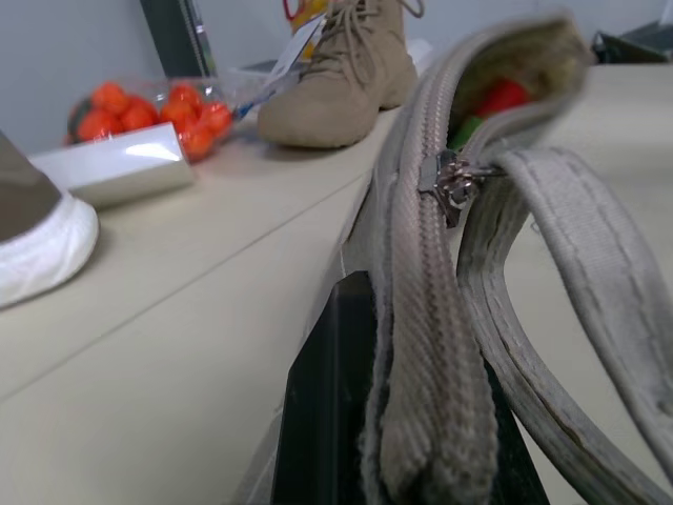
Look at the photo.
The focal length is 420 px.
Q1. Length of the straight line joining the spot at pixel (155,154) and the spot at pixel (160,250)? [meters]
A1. That's roughly 0.090 meters.

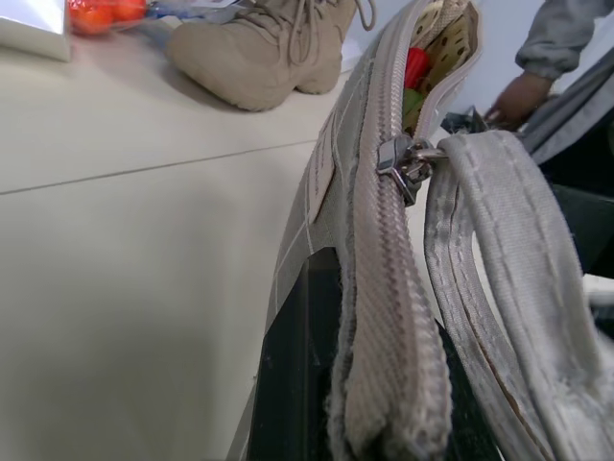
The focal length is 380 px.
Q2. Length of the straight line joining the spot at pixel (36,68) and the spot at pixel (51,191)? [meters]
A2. That's roughly 0.148 meters.

